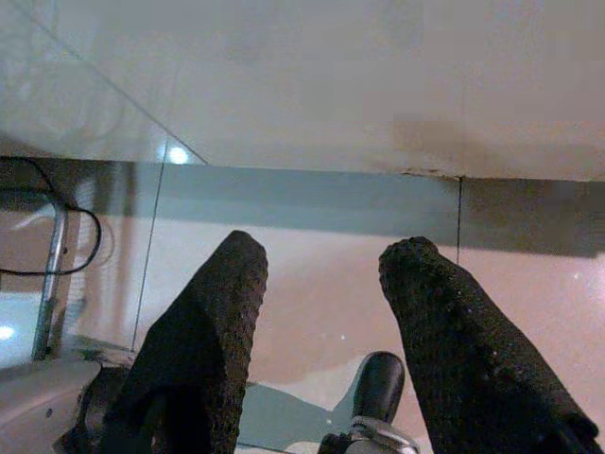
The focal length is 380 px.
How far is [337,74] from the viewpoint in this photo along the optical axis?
1.036ft

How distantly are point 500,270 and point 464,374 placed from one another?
0.62 m

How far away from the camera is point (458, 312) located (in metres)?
0.07

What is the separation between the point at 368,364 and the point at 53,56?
58.1cm

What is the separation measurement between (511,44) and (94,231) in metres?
0.77

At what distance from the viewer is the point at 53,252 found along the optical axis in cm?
74.2

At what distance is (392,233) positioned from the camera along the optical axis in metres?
0.65

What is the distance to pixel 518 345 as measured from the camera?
2.50 inches

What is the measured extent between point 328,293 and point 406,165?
0.26 meters

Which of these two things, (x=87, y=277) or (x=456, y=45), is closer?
(x=456, y=45)

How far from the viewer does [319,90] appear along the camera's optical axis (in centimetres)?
34.7

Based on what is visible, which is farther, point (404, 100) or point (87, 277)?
point (87, 277)

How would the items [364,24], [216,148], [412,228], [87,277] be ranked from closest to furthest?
[364,24] < [216,148] < [412,228] < [87,277]

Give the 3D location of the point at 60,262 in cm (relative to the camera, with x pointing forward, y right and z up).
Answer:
(74.6, -47.1, -8.2)

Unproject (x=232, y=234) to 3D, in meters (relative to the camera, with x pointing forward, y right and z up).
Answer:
(0.105, -0.019, -0.004)

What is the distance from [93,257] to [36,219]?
0.493 ft

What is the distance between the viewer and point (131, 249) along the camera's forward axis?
73.9 cm

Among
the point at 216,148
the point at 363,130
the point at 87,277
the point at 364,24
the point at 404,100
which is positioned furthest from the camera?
the point at 87,277

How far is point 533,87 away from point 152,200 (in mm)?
652

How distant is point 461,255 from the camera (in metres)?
0.62

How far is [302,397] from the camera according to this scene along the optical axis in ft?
2.10

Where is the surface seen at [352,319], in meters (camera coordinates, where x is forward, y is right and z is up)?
(0.644, 0.086, -0.166)

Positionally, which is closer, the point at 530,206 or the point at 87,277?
the point at 530,206
